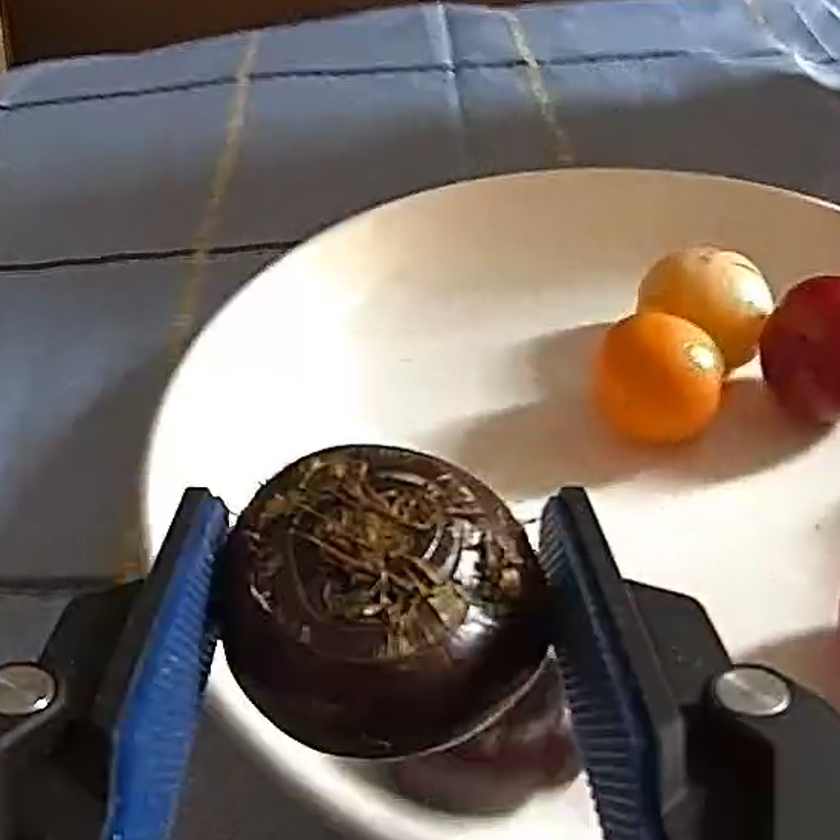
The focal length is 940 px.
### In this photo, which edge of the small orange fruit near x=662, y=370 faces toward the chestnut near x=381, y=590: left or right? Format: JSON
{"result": "left"}

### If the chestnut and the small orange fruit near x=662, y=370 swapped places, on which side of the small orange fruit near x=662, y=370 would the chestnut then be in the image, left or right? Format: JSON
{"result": "right"}

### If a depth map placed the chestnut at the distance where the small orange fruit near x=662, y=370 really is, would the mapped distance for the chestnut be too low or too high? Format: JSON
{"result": "too high"}

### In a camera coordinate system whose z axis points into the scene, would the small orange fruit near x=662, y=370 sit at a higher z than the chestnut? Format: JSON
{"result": "yes"}

